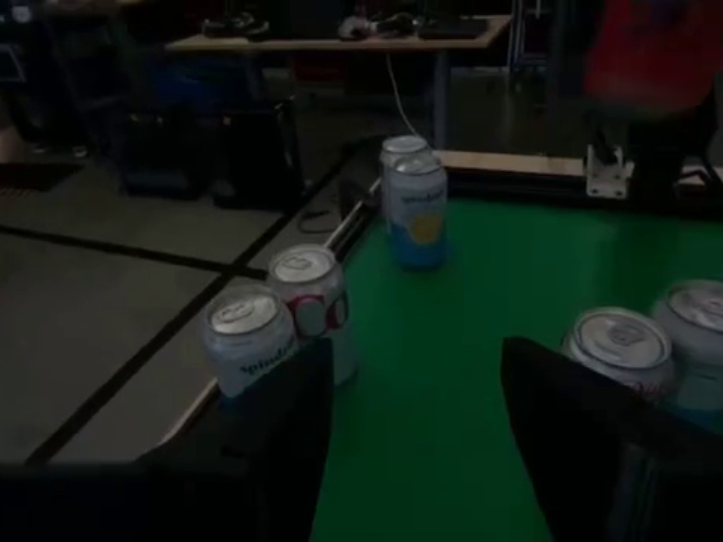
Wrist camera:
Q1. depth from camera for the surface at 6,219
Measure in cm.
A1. Roughly 289.3 cm.

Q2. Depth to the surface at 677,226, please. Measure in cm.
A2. Estimated at 61.3 cm.

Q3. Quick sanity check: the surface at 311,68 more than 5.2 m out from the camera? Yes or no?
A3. no

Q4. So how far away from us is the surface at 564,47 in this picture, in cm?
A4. About 307.8 cm from the camera.

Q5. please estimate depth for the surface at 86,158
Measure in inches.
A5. The depth is 143.5 in.

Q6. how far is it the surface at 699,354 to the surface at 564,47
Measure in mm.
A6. It's about 3331 mm.

